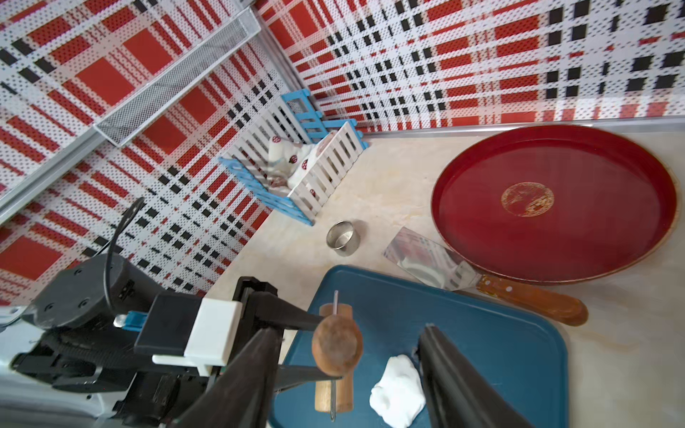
left or right of the gripper, the red tray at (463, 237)? Answer in a sentence.
Answer: The side of the gripper that the red tray is on is the right.
depth from camera for the red tray
Tell me briefly.
Answer: The red tray is at a depth of 41.6 cm.
The metal scraper - right of the hand or not?
Answer: yes
How far forward until the jaws are level with the metal scraper? Answer in a sentence.
Answer: Along where the gripper points, the separation between its tips and the metal scraper is 28.6 cm.
